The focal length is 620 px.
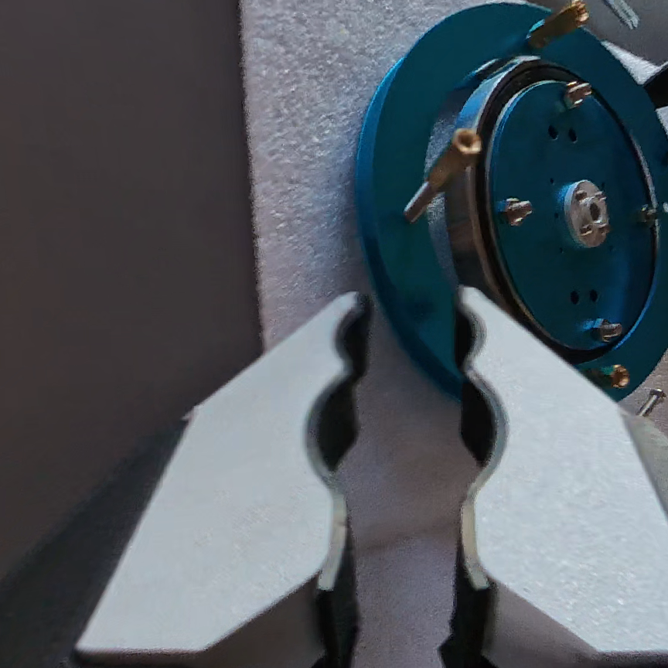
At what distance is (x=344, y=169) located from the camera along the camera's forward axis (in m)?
0.169

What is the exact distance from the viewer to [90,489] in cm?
12.9

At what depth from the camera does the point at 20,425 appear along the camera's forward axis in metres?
0.124

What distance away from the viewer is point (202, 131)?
151mm

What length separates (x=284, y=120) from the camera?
16.1 centimetres

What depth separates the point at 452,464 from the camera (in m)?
0.176

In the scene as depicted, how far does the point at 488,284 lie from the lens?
0.159 metres
